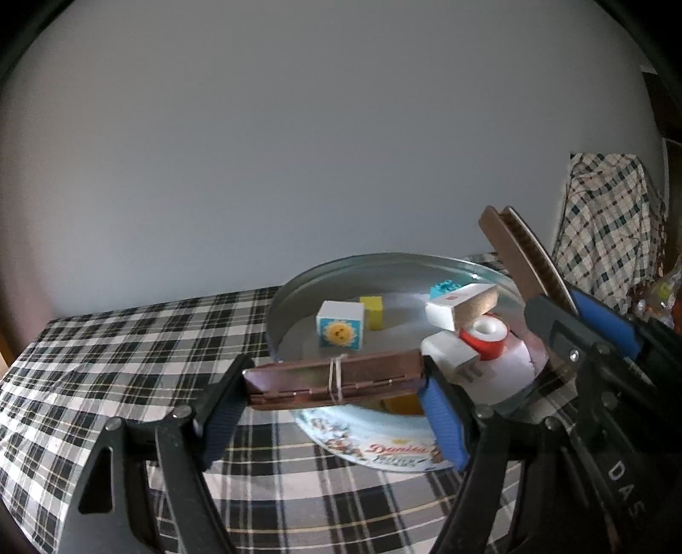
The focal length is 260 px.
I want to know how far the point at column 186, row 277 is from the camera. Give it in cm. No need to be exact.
40
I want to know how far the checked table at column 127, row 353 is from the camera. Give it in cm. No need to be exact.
27
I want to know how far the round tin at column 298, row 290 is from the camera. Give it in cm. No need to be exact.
29
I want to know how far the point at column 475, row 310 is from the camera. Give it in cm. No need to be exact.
24
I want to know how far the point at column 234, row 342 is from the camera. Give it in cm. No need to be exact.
30
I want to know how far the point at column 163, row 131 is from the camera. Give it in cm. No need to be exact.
29
